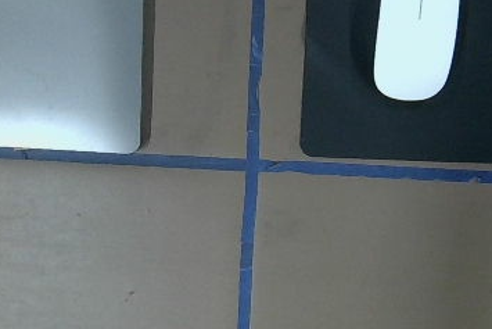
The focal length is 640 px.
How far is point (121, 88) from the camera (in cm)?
50.0
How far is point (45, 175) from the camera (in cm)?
51.8
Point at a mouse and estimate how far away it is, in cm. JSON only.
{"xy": [417, 21], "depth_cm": 47.2}
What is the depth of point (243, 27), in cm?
49.6
